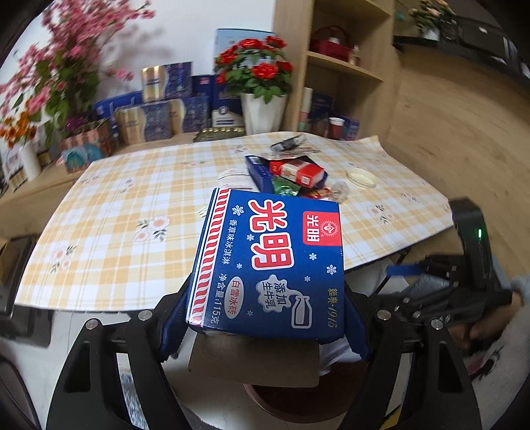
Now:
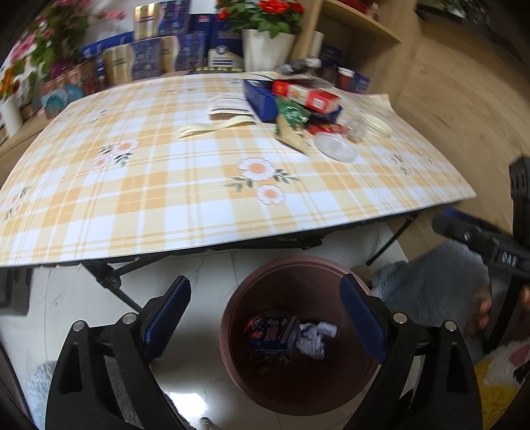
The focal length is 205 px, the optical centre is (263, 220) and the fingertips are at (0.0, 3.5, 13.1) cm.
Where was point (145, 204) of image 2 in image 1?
[186, 272]
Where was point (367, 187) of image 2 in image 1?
[346, 244]
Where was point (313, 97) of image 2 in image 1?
[301, 175]
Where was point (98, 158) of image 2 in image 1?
[138, 231]
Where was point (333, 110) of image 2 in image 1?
[319, 180]
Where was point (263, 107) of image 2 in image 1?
[262, 187]
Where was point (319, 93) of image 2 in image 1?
[305, 171]
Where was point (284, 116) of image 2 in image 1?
[279, 194]
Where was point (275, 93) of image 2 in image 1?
[272, 171]
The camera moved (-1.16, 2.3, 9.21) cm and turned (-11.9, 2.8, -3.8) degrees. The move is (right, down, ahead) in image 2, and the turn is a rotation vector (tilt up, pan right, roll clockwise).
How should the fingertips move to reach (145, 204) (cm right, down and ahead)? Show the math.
Match in image 1: (186, 272)
Lens distortion: too large to triangulate
Estimated depth ~ 15.6 cm
Right of the camera ~ -10.3 cm
Down from the camera ~ -1.3 cm
From the fingertips = (right, down, depth) - fingertips = (-10.3, -1.3, 15.6) - (0.0, 3.5, 13.1) = (-10.3, -4.8, 2.5) cm
Between the fingers? no
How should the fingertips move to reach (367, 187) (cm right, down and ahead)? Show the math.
Match in image 1: (346, 244)
Lens distortion: too large to triangulate
Estimated depth ~ 22.9 cm
Right of the camera ~ 13.0 cm
Down from the camera ~ -4.0 cm
From the fingertips = (right, down, depth) - fingertips = (13.0, -4.0, 22.9) - (0.0, 3.5, 13.1) = (13.0, -7.5, 9.8) cm
Between the fingers? no
